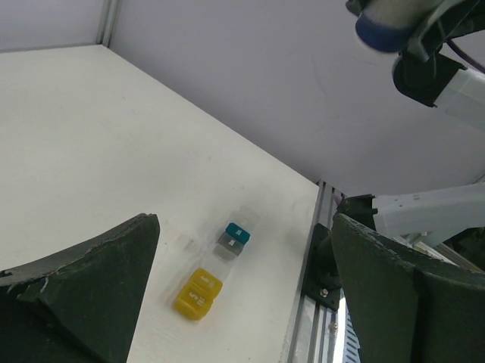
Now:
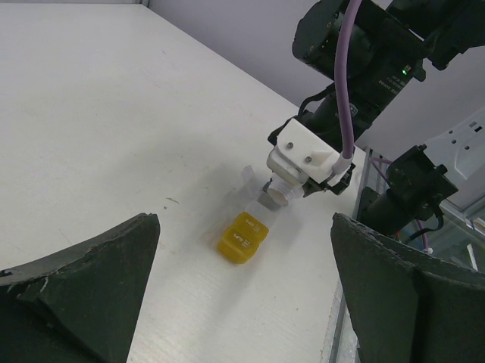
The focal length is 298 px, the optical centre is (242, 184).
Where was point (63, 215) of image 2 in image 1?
hidden
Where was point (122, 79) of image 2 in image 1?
[81, 134]
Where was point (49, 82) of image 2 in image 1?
[6, 145]
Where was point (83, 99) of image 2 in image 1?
[42, 160]
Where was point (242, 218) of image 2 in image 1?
[197, 274]
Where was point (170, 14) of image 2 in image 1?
[130, 55]
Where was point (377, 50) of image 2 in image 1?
moved
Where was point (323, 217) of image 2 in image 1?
[275, 260]
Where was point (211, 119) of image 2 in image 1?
[170, 168]
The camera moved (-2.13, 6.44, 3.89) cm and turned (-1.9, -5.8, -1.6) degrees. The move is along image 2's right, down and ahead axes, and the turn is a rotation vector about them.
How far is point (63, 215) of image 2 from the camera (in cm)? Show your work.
Same point in image 1: hidden, so can't triangulate
Depth ≈ 29.1 cm
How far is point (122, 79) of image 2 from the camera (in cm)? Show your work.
Same point in image 1: (81, 134)
Lens distortion: small
Without the rotation = (81, 134) rotated by (1.9, 5.8, 1.6) degrees = (119, 122)
Shift in y = 122 - 79 = 43 px
Pixels from centre = 122 - 184 = -62 px
Depth = (focal length · move down - pixels from centre · move ahead) / shift = (298 · 6.44 - (-62) · 3.89) / 43 = (1919.12 - (-241.18)) / 43 = 2160.3 / 43 = 50.2 cm
